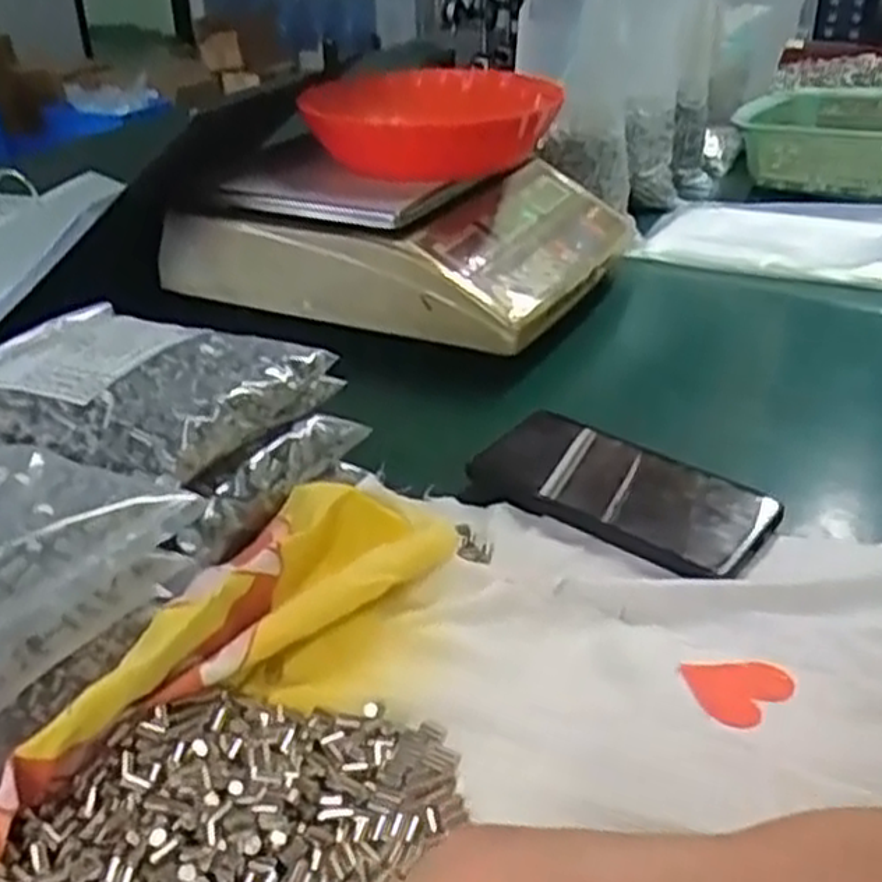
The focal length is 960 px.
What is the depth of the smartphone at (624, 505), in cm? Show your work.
Edges: (488, 445), (760, 548)
True size across the line of sight ≈ 16.1 cm
Apparent size = √((760 - 488)² + (548 - 445)²) = 291 px
Depth = focal length × true size / apparent size = 960 × 16.1 / 291 = 53.1 cm
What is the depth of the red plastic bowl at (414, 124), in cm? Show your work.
Edges: (298, 110), (560, 110)
True size across the line of sight ≈ 21.9 cm
Apparent size = 560 - 298 = 262 px
Depth = focal length × true size / apparent size = 960 × 21.9 / 262 = 80.2 cm
